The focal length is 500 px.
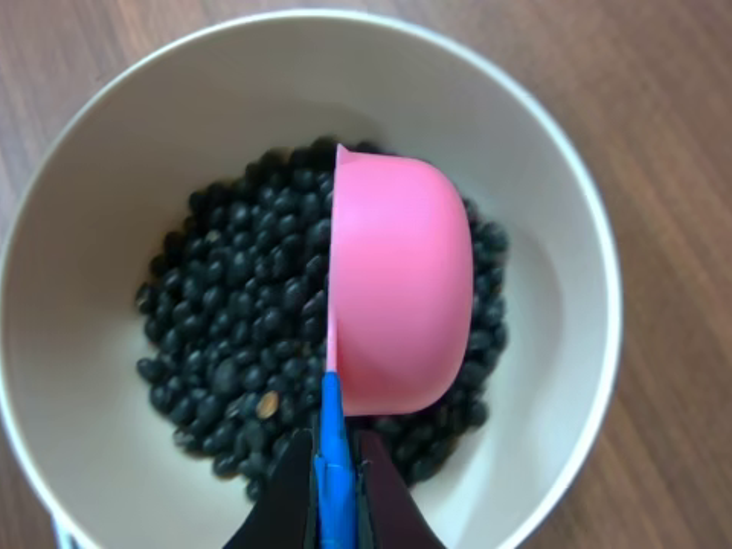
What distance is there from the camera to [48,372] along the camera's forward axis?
0.449ft

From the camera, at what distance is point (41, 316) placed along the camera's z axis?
0.461 ft

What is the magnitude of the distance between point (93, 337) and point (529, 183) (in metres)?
0.148

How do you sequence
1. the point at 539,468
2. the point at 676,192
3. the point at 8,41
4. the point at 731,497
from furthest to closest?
1. the point at 8,41
2. the point at 676,192
3. the point at 731,497
4. the point at 539,468

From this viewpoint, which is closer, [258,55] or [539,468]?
[539,468]

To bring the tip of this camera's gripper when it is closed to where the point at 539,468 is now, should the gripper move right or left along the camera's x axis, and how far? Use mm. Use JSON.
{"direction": "right", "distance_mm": 49}

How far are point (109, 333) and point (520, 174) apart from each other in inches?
5.72

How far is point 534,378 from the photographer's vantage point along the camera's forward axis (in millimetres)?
150

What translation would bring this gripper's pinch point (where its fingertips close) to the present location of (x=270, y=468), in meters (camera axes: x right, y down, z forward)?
(-0.026, 0.030, 0.068)

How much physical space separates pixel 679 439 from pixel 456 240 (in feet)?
0.537

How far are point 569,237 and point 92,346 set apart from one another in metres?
0.151

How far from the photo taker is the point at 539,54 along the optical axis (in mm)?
263

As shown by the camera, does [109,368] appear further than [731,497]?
No

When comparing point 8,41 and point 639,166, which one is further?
point 8,41

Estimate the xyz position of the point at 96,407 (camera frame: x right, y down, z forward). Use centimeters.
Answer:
(-8.4, 4.2, 14.8)

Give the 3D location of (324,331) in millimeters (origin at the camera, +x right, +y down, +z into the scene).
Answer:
(-15, 20, 175)

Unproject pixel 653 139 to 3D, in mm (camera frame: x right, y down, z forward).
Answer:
(142, -67, 251)

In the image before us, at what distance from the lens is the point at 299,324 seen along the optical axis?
0.574ft

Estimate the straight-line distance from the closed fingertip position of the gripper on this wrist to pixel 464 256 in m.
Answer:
0.061

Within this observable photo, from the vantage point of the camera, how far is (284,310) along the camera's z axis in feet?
0.570

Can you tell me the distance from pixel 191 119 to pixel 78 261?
6.1cm

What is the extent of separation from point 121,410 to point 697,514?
0.230m

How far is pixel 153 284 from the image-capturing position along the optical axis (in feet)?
0.591

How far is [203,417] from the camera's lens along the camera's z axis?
165 millimetres

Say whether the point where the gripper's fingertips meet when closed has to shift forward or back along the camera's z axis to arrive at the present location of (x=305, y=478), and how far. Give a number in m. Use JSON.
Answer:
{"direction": "back", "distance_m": 0.023}

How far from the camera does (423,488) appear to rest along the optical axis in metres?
0.161

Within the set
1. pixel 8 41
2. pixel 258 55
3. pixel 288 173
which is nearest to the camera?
pixel 258 55
